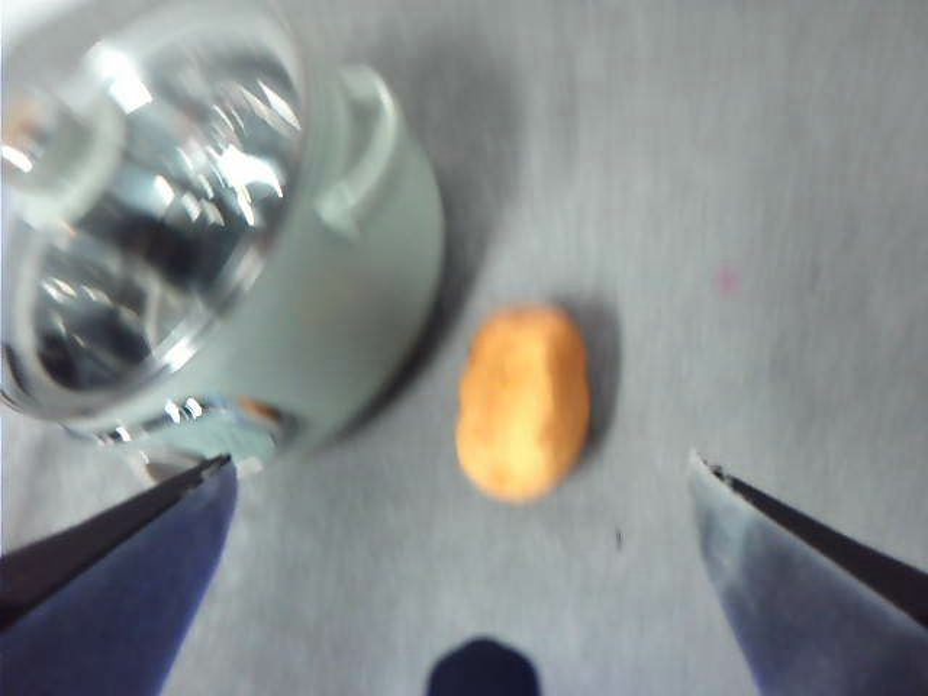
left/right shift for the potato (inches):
right 0.9
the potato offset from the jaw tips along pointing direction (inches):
5.6
